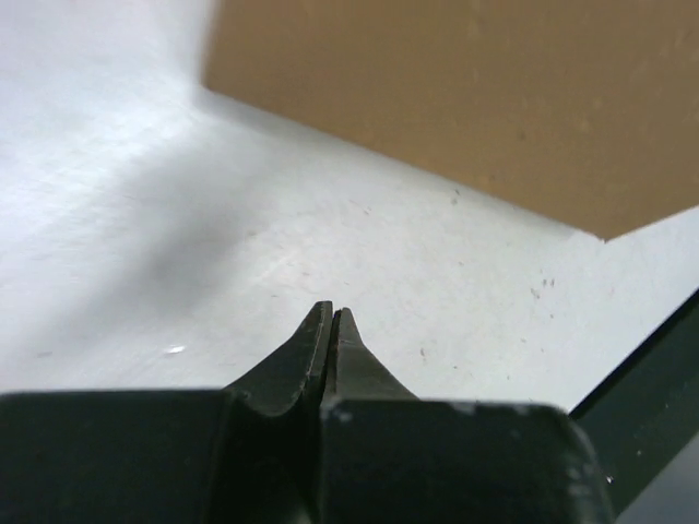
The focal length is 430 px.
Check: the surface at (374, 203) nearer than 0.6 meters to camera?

yes

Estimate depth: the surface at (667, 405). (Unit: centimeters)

39.4 centimeters

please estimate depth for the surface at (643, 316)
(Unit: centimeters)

36.0 centimeters

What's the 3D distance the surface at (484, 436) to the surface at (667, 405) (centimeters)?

47.7 centimeters

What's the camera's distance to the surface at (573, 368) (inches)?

13.3 inches

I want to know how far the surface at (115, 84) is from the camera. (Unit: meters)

0.189 meters

